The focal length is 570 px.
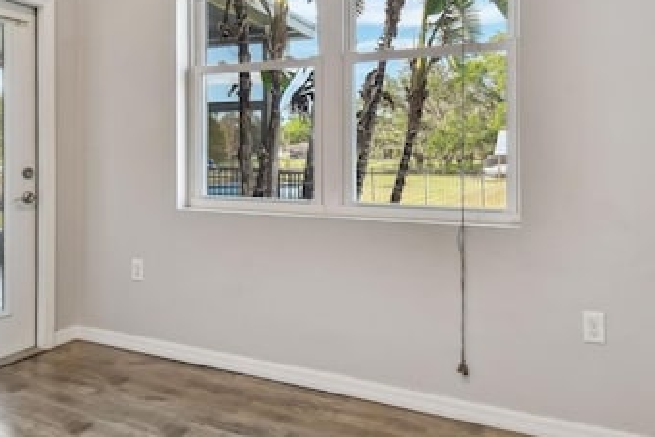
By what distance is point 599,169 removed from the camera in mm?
2170

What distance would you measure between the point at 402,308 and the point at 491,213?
574 mm

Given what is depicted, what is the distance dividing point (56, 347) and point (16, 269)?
51 centimetres

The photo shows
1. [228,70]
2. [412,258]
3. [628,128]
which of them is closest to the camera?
[628,128]

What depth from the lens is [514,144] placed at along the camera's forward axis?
2.41m

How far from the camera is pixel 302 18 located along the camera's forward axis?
289 cm

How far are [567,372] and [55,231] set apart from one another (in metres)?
2.79

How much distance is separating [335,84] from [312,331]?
1.21 meters

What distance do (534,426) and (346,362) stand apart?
2.77 ft

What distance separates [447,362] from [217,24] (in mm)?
2148

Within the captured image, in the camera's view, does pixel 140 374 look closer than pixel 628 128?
No

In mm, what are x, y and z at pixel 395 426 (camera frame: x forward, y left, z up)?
(2446, -280, -848)

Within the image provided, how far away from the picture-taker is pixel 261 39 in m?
3.02

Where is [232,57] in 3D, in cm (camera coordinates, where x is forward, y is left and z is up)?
(311, 53, 90)

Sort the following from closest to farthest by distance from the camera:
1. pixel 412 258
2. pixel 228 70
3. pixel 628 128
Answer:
1. pixel 628 128
2. pixel 412 258
3. pixel 228 70

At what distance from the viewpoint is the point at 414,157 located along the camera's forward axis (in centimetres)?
265

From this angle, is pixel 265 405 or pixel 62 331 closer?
pixel 265 405

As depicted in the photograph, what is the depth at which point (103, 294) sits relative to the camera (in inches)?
135

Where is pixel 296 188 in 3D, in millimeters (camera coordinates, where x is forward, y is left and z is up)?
(2967, 160, 163)

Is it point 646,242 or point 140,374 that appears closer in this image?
point 646,242

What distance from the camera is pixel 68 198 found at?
341cm

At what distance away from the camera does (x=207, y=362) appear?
3.11 meters

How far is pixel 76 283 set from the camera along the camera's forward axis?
350cm
